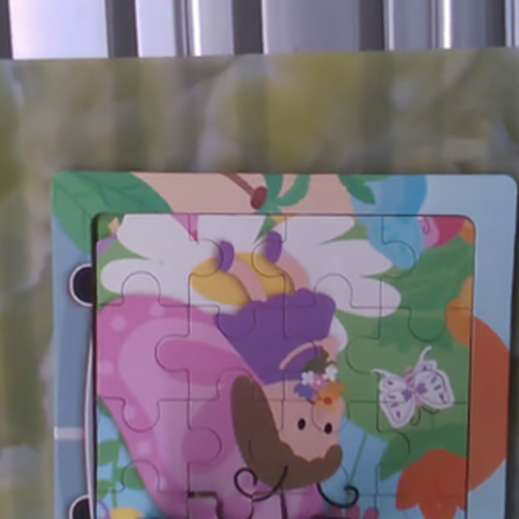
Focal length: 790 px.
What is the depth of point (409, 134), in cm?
25.9
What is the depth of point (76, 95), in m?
0.256
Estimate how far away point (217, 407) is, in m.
0.262
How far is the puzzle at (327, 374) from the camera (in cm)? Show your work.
True span ~ 13.7 cm
Edges: (92, 373), (507, 376)
Apparent span = sqrt((507 - 92)**2 + (376 - 373)**2) = 415 px
Depth = focal length * true span / apparent span = 790 * 13.7 / 415 = 26.1 cm
